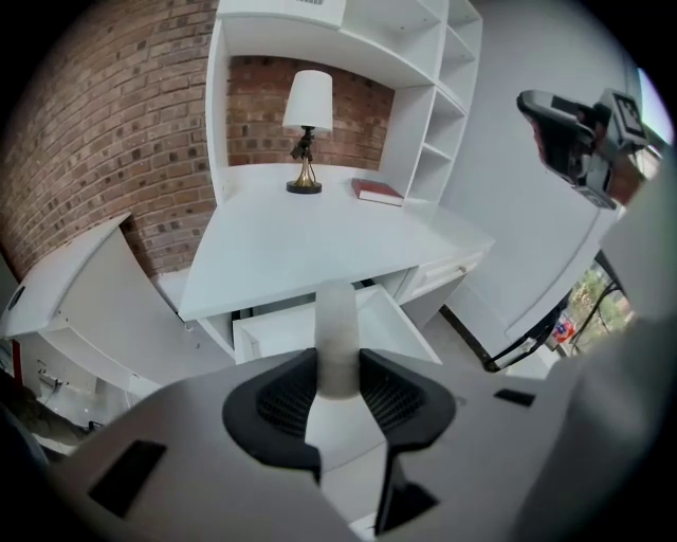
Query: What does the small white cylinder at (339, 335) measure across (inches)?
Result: I'd estimate 1.3 in.
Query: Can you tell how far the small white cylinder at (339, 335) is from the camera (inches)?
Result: Somewhere near 4.3 in.
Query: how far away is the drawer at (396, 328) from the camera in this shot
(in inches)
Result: Roughly 13.9 in from the viewpoint.
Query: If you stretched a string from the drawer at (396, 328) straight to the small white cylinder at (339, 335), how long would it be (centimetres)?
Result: 29.2 cm
